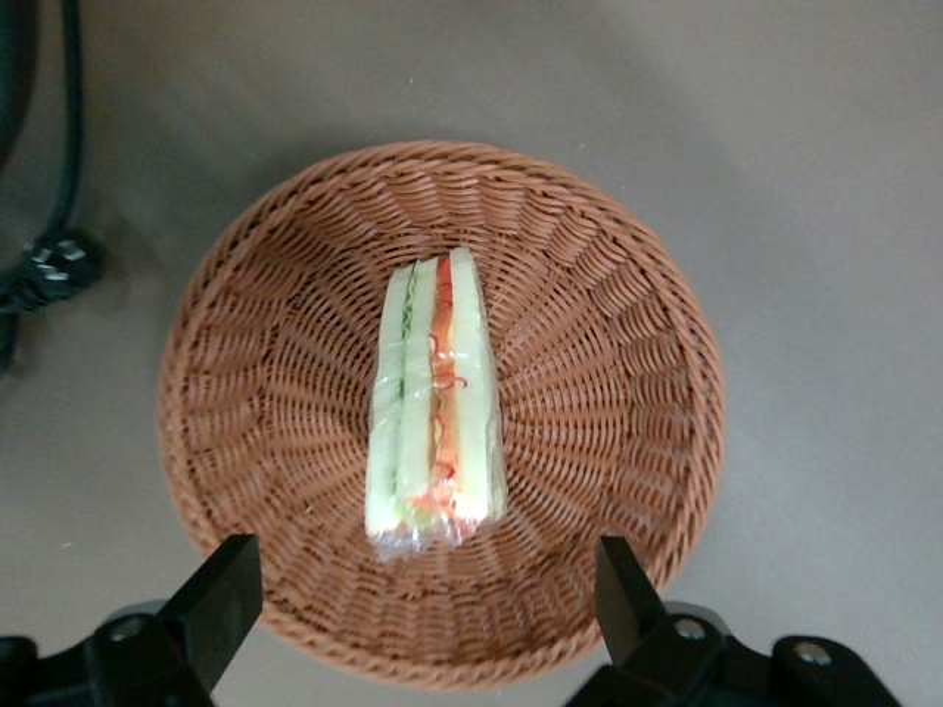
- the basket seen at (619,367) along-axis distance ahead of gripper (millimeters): 169
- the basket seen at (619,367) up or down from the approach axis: up
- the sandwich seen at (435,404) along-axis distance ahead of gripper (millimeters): 85
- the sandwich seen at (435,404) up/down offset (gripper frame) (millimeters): 20 up
